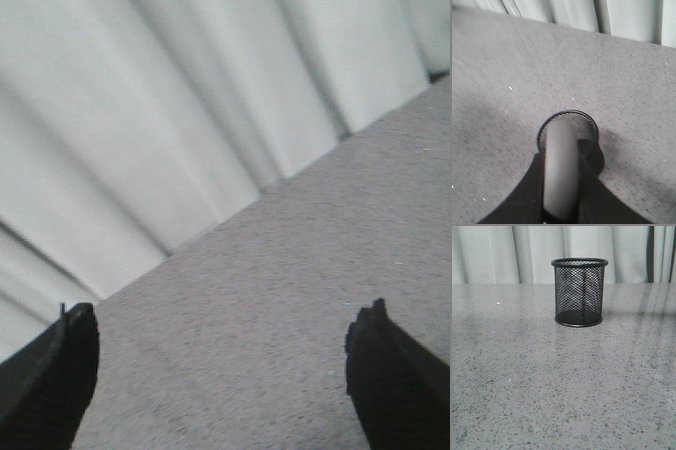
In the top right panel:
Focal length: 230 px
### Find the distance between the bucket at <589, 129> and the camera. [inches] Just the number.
13.1

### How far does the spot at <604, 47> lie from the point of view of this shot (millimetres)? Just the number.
534

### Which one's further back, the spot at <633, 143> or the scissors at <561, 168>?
spot at <633, 143>

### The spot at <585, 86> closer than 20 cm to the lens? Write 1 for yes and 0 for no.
0

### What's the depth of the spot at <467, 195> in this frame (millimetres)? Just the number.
416

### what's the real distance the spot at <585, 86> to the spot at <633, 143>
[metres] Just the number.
0.161

